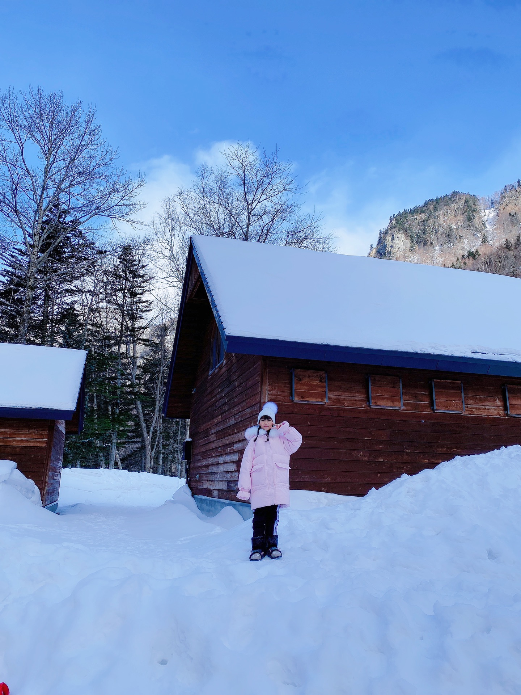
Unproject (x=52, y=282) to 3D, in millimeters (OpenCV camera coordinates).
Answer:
(-8795, -2748, 20672)

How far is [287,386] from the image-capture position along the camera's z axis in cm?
790

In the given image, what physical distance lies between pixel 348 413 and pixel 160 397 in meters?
23.1

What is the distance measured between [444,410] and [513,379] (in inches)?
66.4

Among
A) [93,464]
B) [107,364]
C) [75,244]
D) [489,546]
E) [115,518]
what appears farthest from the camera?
[93,464]

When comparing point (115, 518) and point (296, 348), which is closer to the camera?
point (296, 348)

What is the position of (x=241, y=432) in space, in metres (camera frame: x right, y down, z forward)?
(-0.33, 1.49, 8.54)

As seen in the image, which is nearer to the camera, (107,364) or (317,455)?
(317,455)

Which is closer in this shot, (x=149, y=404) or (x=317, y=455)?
(x=317, y=455)

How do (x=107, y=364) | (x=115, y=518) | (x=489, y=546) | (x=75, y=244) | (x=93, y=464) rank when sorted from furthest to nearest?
(x=93, y=464) → (x=107, y=364) → (x=75, y=244) → (x=115, y=518) → (x=489, y=546)

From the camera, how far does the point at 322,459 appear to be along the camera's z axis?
25.6 ft

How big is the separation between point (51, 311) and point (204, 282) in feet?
57.1

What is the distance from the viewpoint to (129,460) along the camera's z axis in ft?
118

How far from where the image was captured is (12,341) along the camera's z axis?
20922 millimetres

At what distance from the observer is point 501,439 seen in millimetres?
8852

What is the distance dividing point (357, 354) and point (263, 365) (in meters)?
1.50

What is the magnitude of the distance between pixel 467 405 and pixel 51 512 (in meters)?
8.41

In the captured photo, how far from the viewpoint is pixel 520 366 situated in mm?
8258

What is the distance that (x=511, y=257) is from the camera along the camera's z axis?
5150cm

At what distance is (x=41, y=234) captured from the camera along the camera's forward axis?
20469mm

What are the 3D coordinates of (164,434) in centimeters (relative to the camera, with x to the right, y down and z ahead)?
(-683, 616, 3475)

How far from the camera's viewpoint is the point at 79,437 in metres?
26.0

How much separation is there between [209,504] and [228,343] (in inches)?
209
